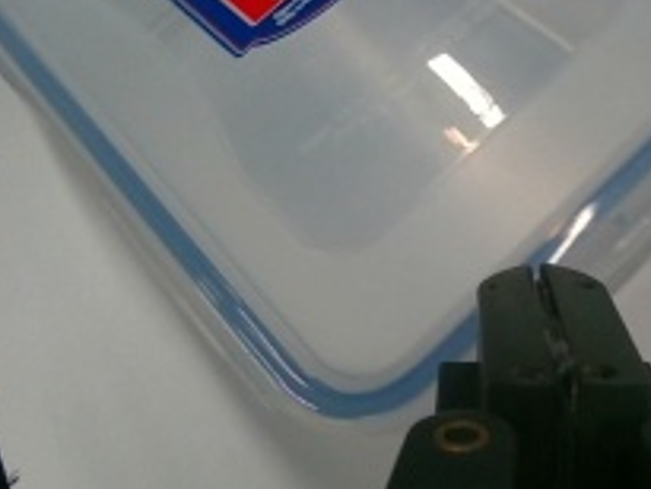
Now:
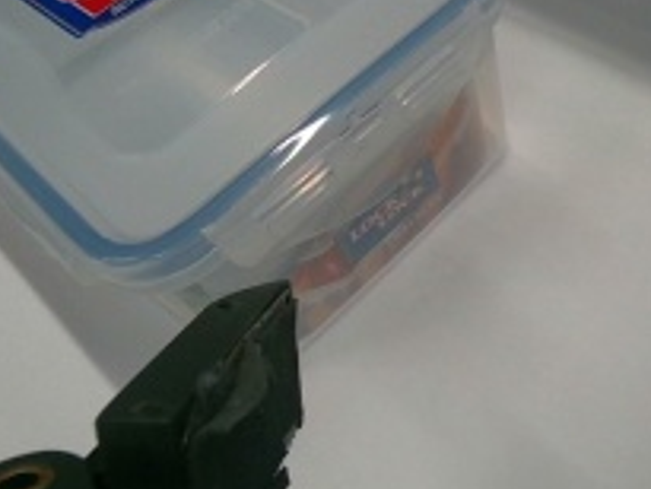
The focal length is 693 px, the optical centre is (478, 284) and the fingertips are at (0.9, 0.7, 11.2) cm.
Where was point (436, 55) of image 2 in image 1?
out of view
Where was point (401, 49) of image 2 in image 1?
out of view
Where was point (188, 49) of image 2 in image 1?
[391, 86]
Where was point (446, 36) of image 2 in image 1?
out of view
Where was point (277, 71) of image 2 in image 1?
[522, 128]
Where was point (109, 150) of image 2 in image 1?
[302, 241]
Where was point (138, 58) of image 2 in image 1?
[321, 96]
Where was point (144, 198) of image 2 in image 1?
[356, 316]
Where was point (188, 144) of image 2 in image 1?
[410, 236]
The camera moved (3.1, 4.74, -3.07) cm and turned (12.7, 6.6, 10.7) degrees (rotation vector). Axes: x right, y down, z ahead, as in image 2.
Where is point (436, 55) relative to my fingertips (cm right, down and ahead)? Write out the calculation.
Same point in image 1: out of view, so can't triangulate
Depth by eye ~ 16.2 cm
Right of the camera = (x - centre x) * depth / focal length = (436 - 478) * 16.2 / 693 = -1.0 cm
Down from the camera = (y - centre y) * depth / focal length = (55 - 284) * 16.2 / 693 = -5.4 cm
From the fingertips = (right, down, depth) - fingertips = (-1.0, -5.4, 16.2) - (0.9, 0.7, 11.2) = (-1.9, -6.1, 5.0) cm
Between the fingers? no
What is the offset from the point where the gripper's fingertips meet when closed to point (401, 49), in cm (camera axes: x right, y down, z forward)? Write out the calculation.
Same point in image 1: out of view, so can't triangulate
Depth by eye ~ 15.9 cm
Right of the camera = (x - centre x) * depth / focal length = (401 - 478) * 15.9 / 693 = -1.8 cm
Down from the camera = (y - centre y) * depth / focal length = (49 - 284) * 15.9 / 693 = -5.4 cm
From the fingertips = (right, down, depth) - fingertips = (-1.8, -5.4, 15.9) - (0.9, 0.7, 11.2) = (-2.7, -6.1, 4.7) cm
Between the fingers? no
